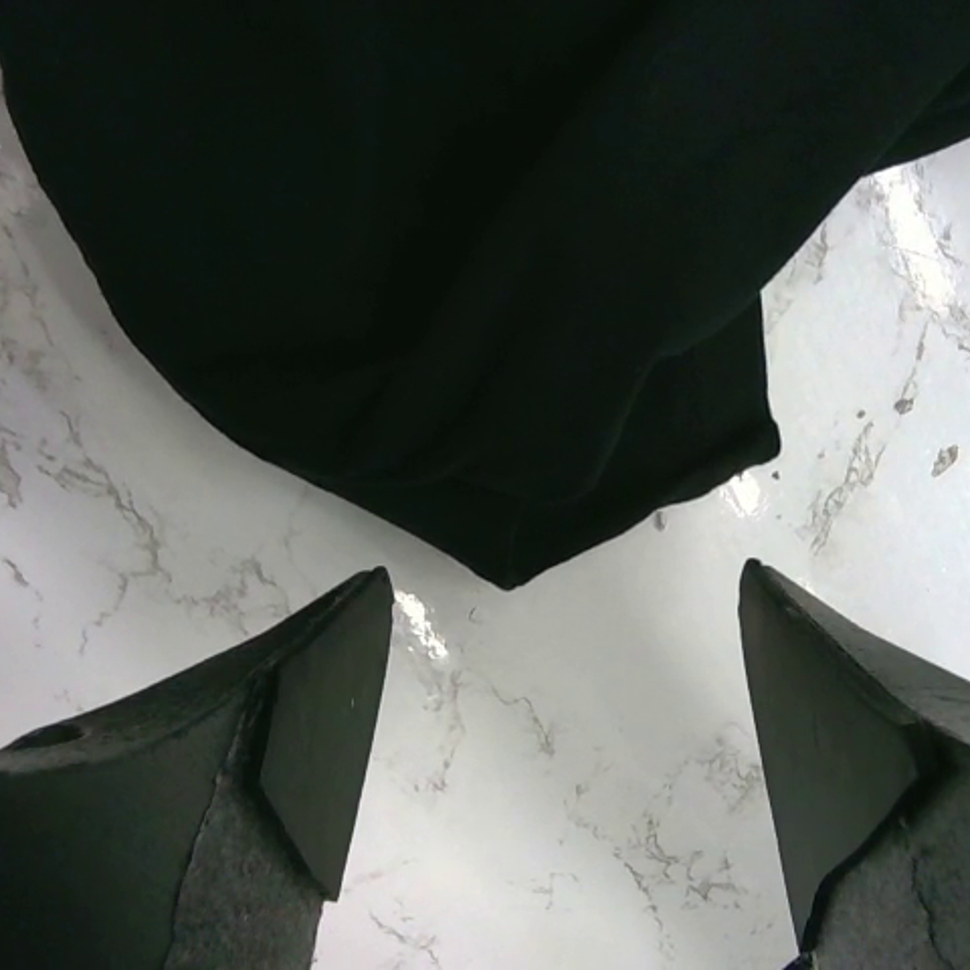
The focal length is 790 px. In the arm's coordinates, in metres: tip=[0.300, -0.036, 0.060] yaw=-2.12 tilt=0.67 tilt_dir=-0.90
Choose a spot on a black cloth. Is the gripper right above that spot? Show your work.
Black cloth: pixel (449, 251)
Spot straight below the gripper: (520, 528)
Error right in the picture ≈ -0.013 m
Error up in the picture ≈ 0.062 m
Picture right, in the arm's axes = (cos(yaw), sin(yaw)) = (cos(-2.12), sin(-2.12)) = (-0.522, -0.853)
Picture up, in the arm's axes = (-sin(yaw), cos(yaw)) = (0.853, -0.522)
Move = error right × picture right + error up × picture up = -0.013 × (-0.522, -0.853) + 0.062 × (0.853, -0.522) = (0.060, -0.021) m
New position = tip + move = (0.300, -0.036) + (0.060, -0.021) = (0.360, -0.057) m
Length of the move = √(0.060² + (-0.021)²) = 0.064 m
Lined up (within 0.02 m)? 0.064 ≥ 0.02, so no
